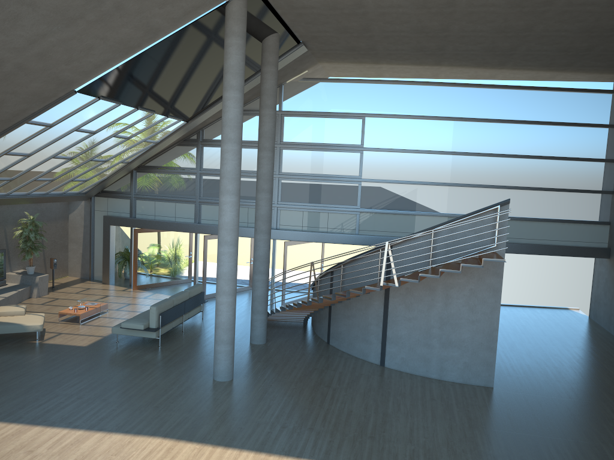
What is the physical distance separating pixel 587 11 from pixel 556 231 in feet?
23.7

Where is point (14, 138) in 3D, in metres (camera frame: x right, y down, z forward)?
(-5.88, -1.85, 10.68)

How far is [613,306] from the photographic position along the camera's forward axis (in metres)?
14.6

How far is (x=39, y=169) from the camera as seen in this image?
43.1 feet

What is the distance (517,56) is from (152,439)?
11863 mm

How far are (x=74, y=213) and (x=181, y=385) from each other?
36.0ft

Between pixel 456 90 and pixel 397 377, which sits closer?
pixel 397 377

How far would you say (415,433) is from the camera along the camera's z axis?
8.21m

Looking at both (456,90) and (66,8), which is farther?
(456,90)

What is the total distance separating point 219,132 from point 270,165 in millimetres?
4953

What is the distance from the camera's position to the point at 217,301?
385 inches

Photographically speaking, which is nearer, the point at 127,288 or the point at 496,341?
the point at 496,341

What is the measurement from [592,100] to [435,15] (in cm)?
724

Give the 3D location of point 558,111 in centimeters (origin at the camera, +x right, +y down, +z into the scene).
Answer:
(713, -336, 1508)

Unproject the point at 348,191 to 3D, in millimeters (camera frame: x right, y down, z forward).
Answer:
(1218, -1113, 15538)

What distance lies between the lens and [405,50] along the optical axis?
1318 cm

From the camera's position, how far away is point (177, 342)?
12.0 meters

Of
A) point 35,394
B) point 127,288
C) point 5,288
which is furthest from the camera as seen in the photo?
point 127,288

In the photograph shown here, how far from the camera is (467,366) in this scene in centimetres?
1030

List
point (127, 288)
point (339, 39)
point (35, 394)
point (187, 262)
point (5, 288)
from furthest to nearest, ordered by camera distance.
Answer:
point (187, 262) > point (127, 288) > point (5, 288) > point (339, 39) > point (35, 394)

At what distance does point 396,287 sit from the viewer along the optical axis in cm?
1083

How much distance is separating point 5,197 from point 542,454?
44.1 feet

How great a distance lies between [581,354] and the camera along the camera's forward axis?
41.2 feet
